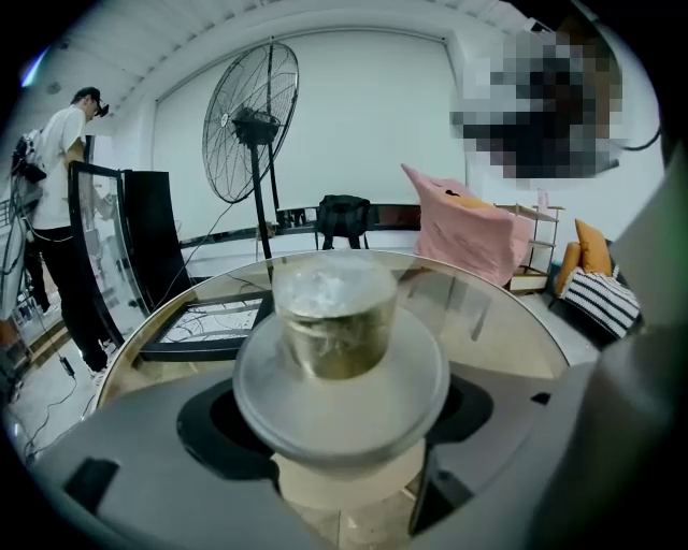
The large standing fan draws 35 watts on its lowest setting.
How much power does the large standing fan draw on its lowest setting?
35 watts

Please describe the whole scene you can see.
You are looking across a round table in a white-walled room, with a gold-coloured cylindrical object close in front of you. Behind the table are a large black standing fan, a black backpack and something draped in pink cloth. A person in a white T-shirt and dark cap stands at the left, and an orange cushion and striped cloth are at the right.

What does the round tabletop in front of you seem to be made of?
Clear glass

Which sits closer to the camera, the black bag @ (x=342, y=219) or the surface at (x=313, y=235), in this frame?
The black bag @ (x=342, y=219).

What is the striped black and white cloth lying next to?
The striped cloth is next to an orange cushion on the dark seat at the right.

